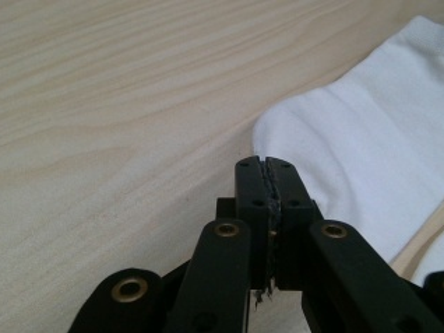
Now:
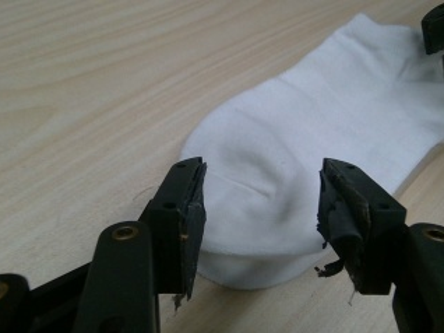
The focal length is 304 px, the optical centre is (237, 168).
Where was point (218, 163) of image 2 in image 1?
hidden
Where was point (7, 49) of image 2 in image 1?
[84, 80]
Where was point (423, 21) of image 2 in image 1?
moved
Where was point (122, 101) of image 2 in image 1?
[198, 144]
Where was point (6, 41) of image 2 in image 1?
[83, 70]
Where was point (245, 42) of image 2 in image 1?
[320, 79]
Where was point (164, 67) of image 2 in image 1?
[239, 106]
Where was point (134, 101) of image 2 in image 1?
[211, 144]
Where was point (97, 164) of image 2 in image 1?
[175, 216]
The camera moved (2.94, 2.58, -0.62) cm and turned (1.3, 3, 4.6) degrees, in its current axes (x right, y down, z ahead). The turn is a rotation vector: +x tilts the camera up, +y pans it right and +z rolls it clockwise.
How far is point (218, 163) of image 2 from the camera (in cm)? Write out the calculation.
Same point in image 1: hidden, so can't triangulate
Estimated depth: about 11.9 cm
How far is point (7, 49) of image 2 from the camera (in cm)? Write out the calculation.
Same point in image 1: (84, 80)
Lens distortion: small
With the camera's turn undone = (84, 80) rotated by (-1.3, -3, -4.6) degrees = (58, 98)
Shift in x = 58 - 7 = 51 px
Pixels from centre = 58 - 237 = -179 px
Depth = (focal length * move right - pixels from centre * move ahead) / shift = (304 * 2.94 - (-179) * (-0.62)) / 51 = (893.76 - 110.98) / 51 = 782.78 / 51 = 15.3 cm
